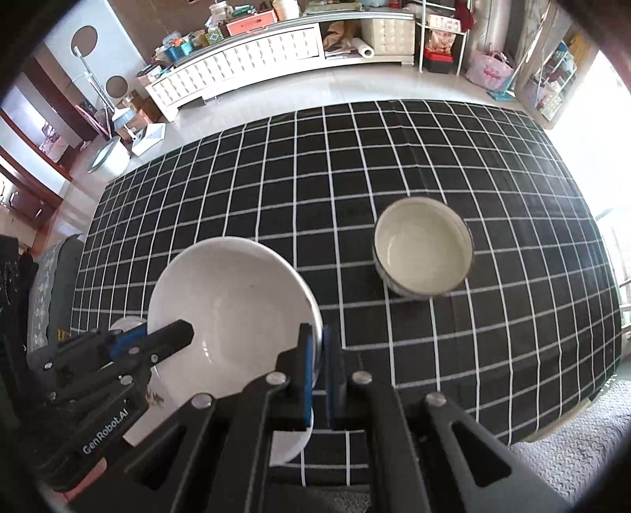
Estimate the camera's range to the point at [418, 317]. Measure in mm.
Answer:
233 millimeters
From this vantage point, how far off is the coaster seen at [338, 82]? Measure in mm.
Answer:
Can't see any coaster
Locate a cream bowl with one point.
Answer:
[424, 247]
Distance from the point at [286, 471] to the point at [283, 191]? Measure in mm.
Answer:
347 millimeters
